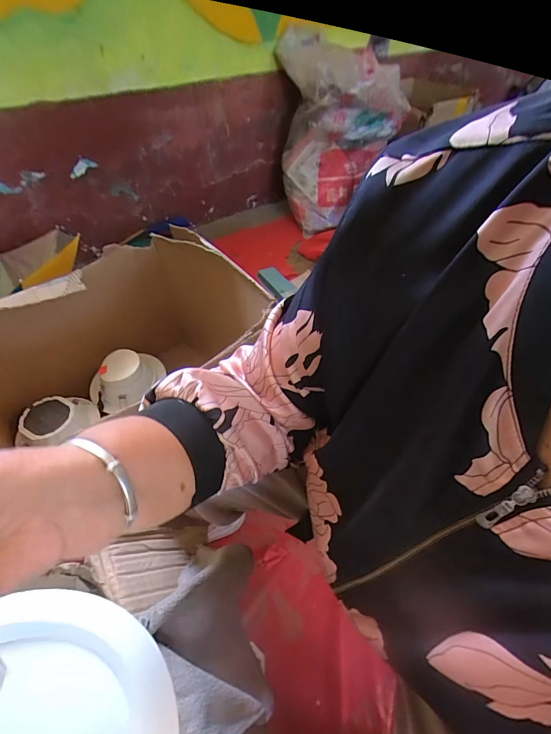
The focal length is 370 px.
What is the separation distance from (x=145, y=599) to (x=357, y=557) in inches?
10.41

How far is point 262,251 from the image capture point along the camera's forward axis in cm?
151.1

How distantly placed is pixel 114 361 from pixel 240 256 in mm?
771

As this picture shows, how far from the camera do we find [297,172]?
4.934 feet

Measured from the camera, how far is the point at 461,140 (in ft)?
0.605

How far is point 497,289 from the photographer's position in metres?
0.171

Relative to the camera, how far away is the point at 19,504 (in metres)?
0.176

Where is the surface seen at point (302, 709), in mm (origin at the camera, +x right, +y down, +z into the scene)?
(43, 557, 608)

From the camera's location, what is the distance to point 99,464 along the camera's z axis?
0.669 ft

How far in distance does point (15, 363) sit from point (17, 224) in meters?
0.800

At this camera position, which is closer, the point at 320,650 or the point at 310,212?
the point at 320,650

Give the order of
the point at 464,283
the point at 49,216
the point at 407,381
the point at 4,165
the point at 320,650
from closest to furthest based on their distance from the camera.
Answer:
the point at 464,283
the point at 407,381
the point at 320,650
the point at 4,165
the point at 49,216

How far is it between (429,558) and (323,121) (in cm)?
145.7

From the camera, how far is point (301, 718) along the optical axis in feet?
1.975

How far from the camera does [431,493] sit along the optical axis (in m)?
0.227

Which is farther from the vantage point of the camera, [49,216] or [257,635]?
[49,216]

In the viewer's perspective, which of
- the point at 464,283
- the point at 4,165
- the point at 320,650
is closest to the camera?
the point at 464,283

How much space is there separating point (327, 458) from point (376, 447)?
0.062 m

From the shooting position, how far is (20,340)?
2.680 ft

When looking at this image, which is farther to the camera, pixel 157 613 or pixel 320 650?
pixel 320 650

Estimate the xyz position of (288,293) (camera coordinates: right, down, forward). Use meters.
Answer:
(0.045, -0.246, 1.245)

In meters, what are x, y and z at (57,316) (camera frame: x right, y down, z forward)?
(-0.493, -0.115, 0.848)

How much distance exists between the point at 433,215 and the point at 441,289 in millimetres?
41
